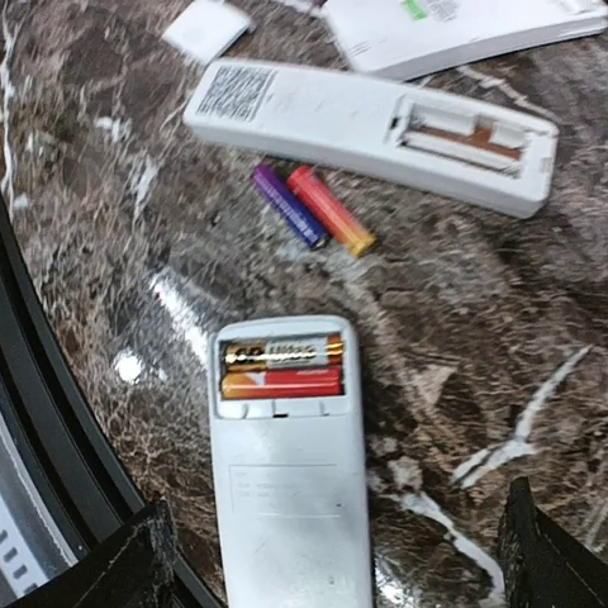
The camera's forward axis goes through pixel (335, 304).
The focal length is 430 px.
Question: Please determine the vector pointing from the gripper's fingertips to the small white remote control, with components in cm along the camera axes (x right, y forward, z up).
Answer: (-1.5, 4.2, -0.9)

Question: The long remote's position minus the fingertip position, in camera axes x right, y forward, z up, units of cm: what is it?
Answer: (1.4, 5.7, 12.0)

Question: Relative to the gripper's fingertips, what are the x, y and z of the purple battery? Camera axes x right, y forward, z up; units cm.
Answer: (-1.8, 6.9, 9.0)

